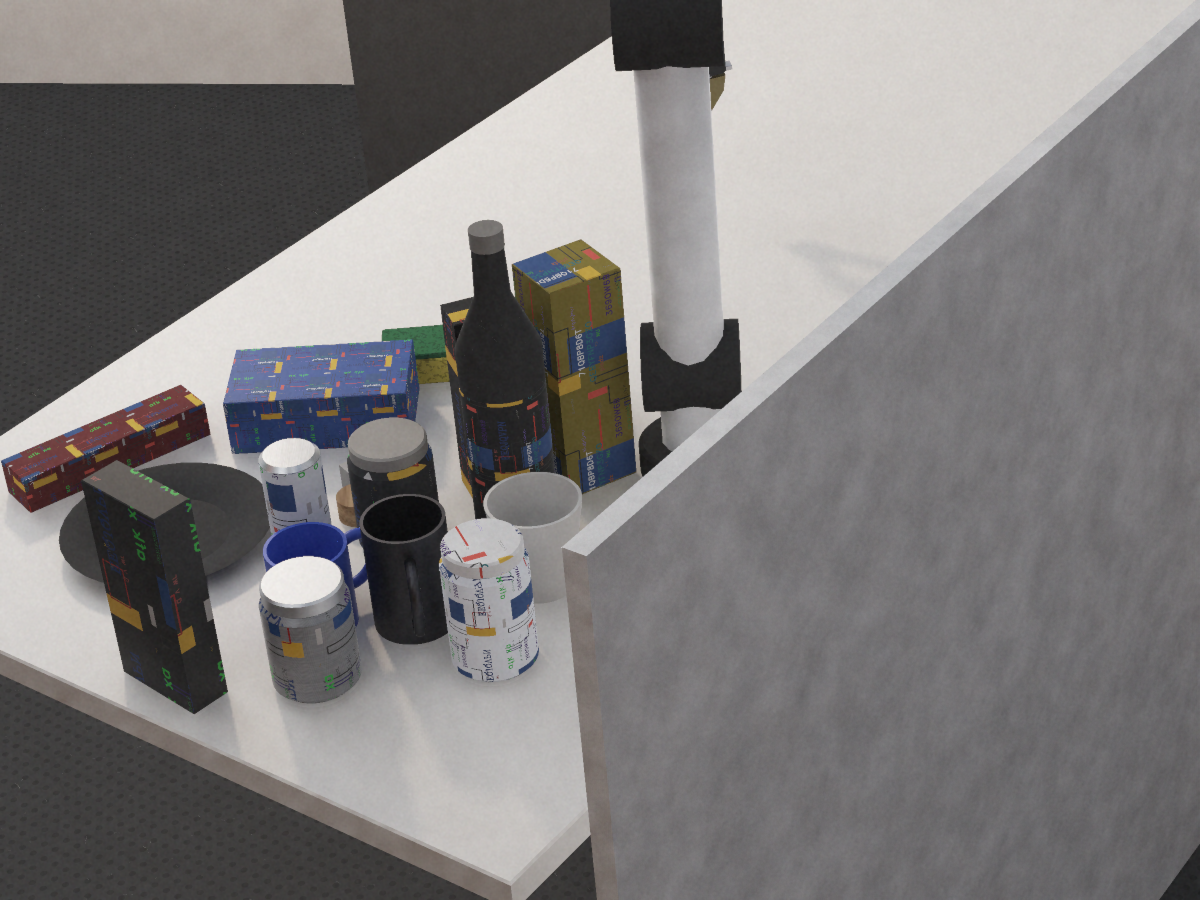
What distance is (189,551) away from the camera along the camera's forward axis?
203.0cm

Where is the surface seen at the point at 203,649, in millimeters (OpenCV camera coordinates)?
(-325, 163, 2080)

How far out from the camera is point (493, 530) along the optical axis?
207.5 centimetres

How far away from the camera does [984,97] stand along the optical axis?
2943 millimetres

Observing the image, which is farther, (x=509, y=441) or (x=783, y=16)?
(x=783, y=16)

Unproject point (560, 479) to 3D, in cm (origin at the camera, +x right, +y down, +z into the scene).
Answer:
(-3.4, 2.5, 219.4)

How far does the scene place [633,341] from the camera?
100.17 inches

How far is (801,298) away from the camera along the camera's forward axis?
2591 millimetres

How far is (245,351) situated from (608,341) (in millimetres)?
411

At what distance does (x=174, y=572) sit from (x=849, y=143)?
3.737 feet

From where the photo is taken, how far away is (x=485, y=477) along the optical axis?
223.3 cm

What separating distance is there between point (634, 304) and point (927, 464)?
0.629 meters

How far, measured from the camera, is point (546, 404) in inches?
87.37

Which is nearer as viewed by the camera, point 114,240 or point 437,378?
point 437,378

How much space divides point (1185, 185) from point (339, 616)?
2.908 ft

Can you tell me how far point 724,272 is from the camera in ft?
8.684

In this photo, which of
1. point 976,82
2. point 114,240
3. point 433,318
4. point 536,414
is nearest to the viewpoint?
point 536,414

